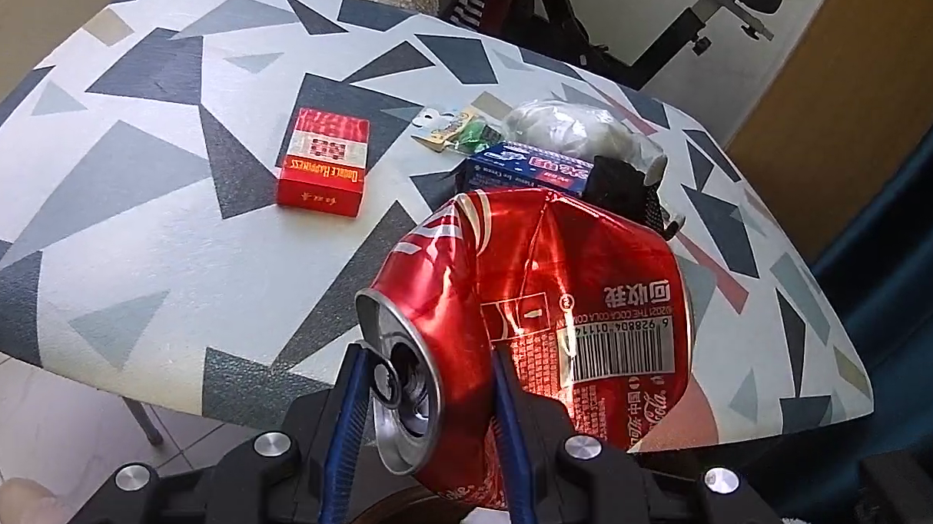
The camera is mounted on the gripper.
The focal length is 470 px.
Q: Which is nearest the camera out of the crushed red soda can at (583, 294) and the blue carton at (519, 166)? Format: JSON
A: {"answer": "crushed red soda can"}
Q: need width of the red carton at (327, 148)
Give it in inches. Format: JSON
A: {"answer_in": 2}
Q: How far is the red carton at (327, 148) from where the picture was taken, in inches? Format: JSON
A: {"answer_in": 13}
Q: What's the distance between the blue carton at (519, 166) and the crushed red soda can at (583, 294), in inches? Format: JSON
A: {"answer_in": 8}
